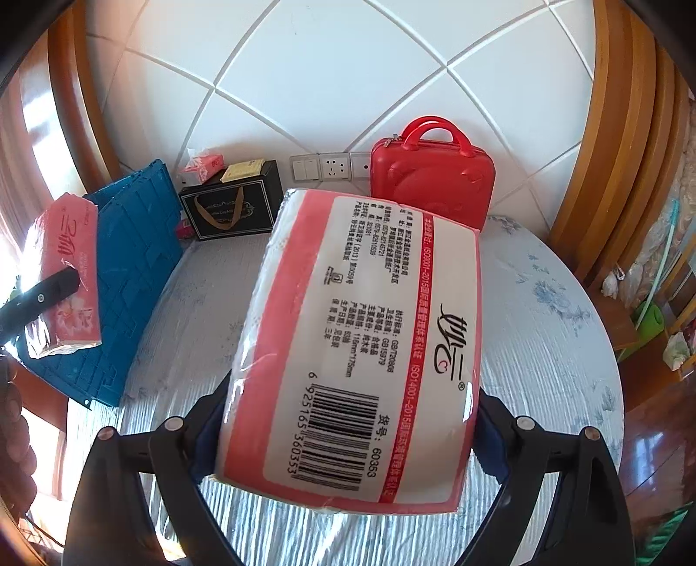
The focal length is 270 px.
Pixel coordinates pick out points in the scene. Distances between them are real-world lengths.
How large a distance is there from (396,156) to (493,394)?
0.515 metres

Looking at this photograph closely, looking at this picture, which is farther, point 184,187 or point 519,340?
point 184,187

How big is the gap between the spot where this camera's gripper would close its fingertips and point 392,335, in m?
0.052

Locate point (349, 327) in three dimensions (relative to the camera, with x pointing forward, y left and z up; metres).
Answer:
(0.085, -0.001, -0.010)

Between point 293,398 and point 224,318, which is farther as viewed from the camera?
point 224,318

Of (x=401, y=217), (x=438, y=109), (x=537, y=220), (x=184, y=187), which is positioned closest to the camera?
(x=401, y=217)

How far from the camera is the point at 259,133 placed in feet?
2.010

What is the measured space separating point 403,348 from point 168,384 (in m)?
0.552

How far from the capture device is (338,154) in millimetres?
658

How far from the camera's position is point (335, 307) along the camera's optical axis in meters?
0.087

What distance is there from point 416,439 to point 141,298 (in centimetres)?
63.0

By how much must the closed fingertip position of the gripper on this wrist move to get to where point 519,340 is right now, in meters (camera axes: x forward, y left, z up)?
(0.328, -0.350, -0.057)

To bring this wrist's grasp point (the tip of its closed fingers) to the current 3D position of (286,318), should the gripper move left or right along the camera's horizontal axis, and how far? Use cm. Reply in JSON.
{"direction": "left", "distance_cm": 2.1}

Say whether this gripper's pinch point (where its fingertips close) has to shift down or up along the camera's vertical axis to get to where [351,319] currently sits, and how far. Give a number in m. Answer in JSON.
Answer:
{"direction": "up", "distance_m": 0.028}

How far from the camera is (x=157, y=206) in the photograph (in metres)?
0.510

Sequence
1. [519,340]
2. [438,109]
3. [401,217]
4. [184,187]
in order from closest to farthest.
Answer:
1. [401,217]
2. [519,340]
3. [438,109]
4. [184,187]

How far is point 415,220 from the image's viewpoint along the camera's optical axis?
10.2 centimetres

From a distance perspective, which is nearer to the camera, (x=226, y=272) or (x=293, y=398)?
(x=293, y=398)

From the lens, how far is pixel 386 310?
0.088m

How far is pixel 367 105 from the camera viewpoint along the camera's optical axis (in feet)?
1.806

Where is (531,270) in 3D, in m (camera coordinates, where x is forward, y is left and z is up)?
(0.579, -0.483, 0.063)

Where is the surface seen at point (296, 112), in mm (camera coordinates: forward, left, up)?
(570, 132, 473)

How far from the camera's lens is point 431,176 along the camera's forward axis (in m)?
0.527

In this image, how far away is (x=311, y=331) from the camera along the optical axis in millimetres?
83

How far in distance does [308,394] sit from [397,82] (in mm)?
700

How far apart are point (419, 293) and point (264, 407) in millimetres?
64

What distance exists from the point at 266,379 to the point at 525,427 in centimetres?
8.5
